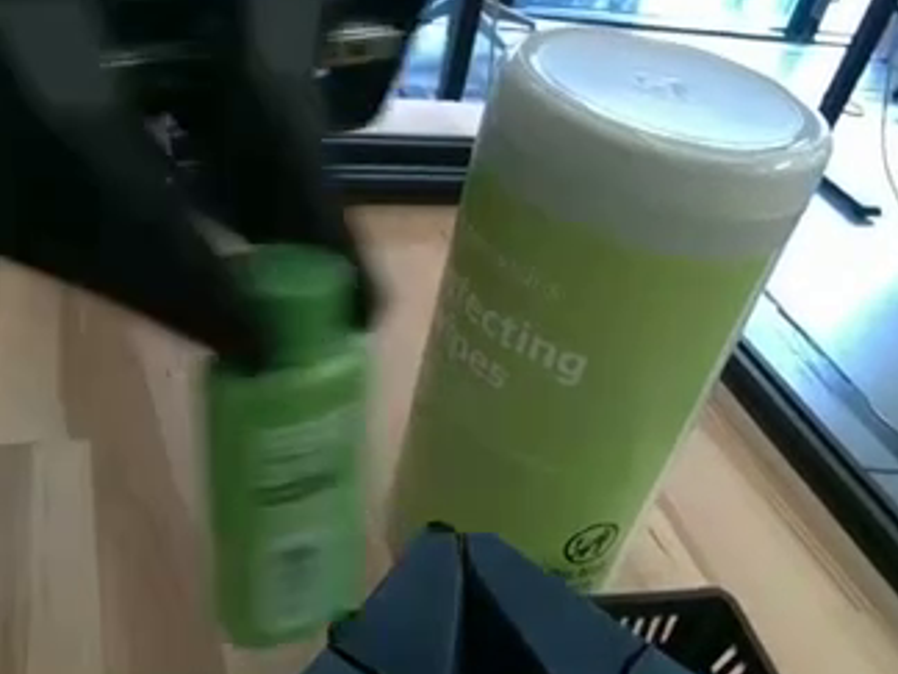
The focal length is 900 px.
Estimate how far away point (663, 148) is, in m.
0.243
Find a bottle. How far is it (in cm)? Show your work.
Location: (286, 439)
Opposite edges: (209, 446), (364, 446)
Size in the image = 364 - 209 = 155 px
Real size: about 3.1 cm
Distance = focal length * real size / size in the image = 900 * 3.1 / 155 = 18.0 cm
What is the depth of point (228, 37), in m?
0.196
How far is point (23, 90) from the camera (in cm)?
15.4
